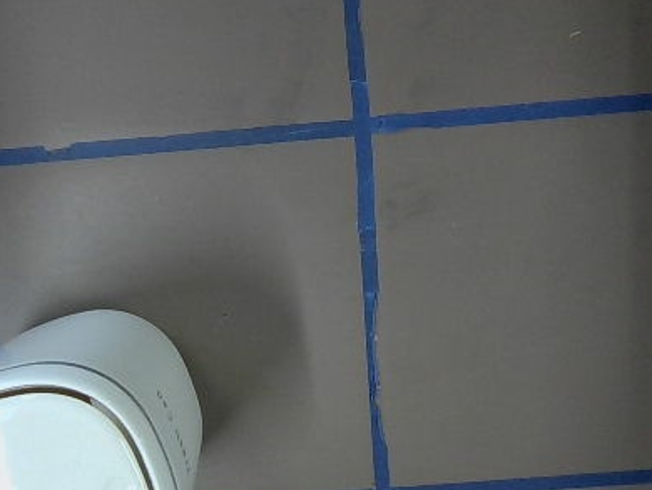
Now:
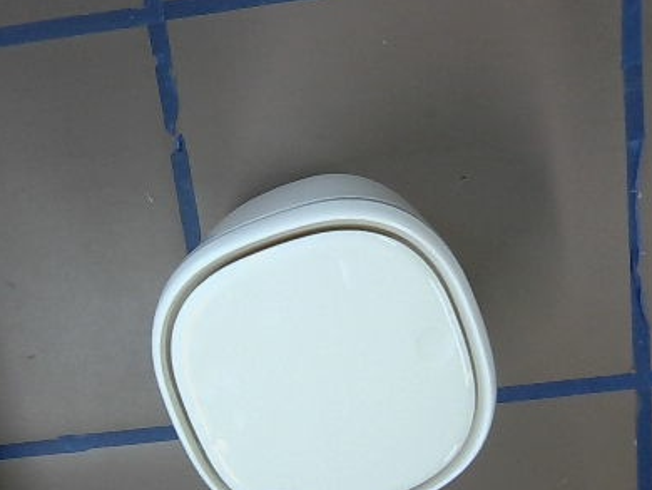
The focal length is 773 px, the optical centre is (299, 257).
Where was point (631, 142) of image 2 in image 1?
[367, 294]
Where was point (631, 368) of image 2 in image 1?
[372, 484]
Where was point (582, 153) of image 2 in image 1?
[326, 300]
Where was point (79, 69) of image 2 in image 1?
out of view
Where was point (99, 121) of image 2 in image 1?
out of view
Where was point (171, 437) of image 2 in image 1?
out of view
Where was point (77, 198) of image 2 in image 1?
out of view
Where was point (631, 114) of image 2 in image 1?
[367, 270]
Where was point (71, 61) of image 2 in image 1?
out of view
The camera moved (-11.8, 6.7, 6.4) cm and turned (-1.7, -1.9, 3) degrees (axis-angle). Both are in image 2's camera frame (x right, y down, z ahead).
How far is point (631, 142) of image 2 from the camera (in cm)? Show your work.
Same point in image 1: (367, 294)
Lens distortion: small
Corrected for the turn = (367, 294) rotated by (1.7, 1.9, -3) degrees = (394, 267)
Shift in x = 394 - 631 = -237 px
Pixels from centre = 394 - 299 = 95 px
Depth = (focal length * move right - pixels from centre * move ahead) / shift = (773 * (-11.8) - 95 * 6.4) / (-237) = (-9121.4 - 608) / (-237) = -9729.4 / (-237) = 41.1 cm
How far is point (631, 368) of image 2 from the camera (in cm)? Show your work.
Same point in image 1: (372, 484)
Lens distortion: small
Corrected for the turn = (372, 484) rotated by (1.7, 1.9, -3) degrees = (408, 455)
Shift in x = 408 - 631 = -223 px
Pixels from centre = 408 - 299 = 109 px
Depth = (focal length * move right - pixels from centre * move ahead) / shift = (773 * (-11.8) - 109 * 6.4) / (-223) = (-9121.4 - 697.6) / (-223) = -9819 / (-223) = 44.0 cm
